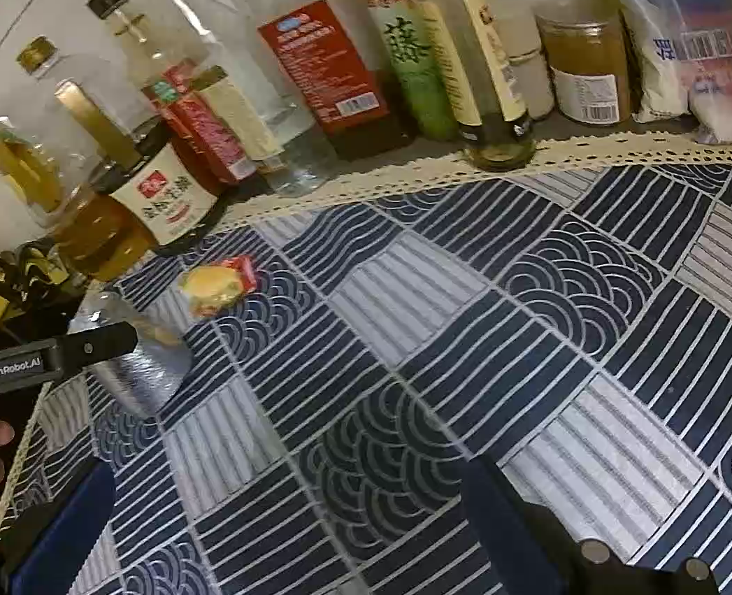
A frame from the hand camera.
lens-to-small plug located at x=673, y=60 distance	Not found.
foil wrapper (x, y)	x=143, y=370
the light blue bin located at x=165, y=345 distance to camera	Can't see any light blue bin.
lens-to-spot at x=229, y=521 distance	204 mm.
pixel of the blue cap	No blue cap visible.
